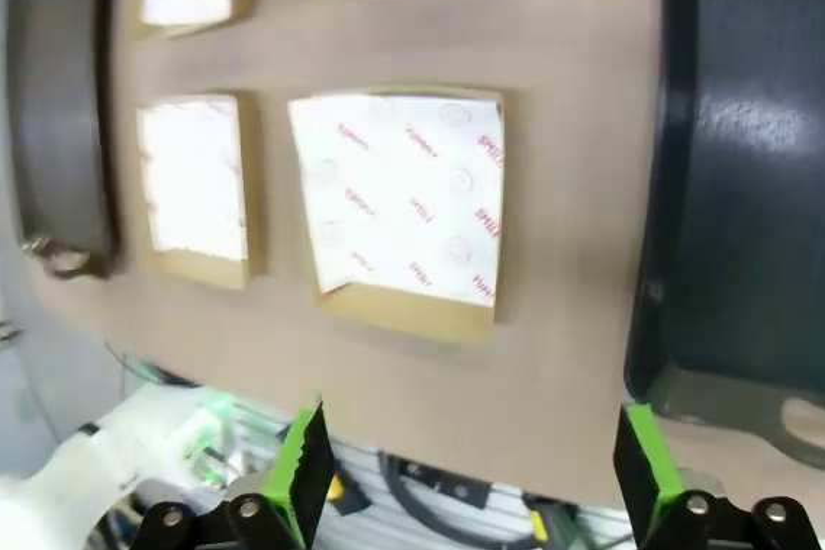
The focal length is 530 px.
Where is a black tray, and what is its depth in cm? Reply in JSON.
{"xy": [786, 173], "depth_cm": 23.4}
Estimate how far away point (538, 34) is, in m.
0.266
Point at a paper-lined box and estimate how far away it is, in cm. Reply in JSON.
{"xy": [409, 209], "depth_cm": 33.0}
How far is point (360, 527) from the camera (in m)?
0.683
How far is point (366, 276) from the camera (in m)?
0.361
